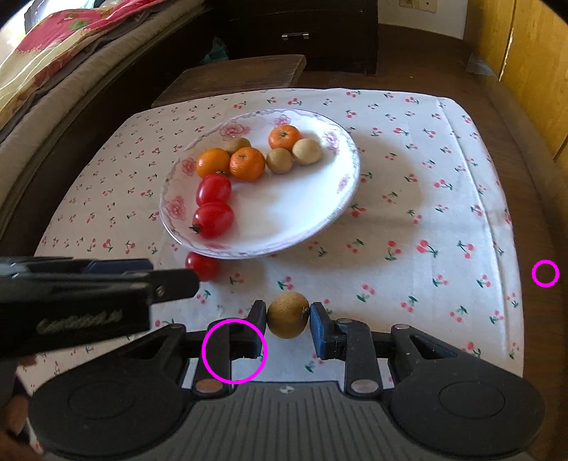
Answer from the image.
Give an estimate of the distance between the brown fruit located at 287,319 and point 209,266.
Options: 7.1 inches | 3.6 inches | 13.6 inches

3.6 inches

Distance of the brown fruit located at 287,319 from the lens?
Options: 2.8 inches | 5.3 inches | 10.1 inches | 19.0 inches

5.3 inches

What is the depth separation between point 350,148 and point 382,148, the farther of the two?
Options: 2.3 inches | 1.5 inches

1.5 inches

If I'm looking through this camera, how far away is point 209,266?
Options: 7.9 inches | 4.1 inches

7.9 inches

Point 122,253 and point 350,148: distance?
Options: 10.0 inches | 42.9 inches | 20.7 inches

10.0 inches

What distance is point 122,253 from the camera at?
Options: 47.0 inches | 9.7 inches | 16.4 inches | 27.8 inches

9.7 inches

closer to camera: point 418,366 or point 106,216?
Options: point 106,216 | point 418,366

point 418,366

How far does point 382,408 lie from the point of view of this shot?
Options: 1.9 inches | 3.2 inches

1.9 inches

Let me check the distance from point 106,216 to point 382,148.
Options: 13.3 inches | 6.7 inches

13.3 inches

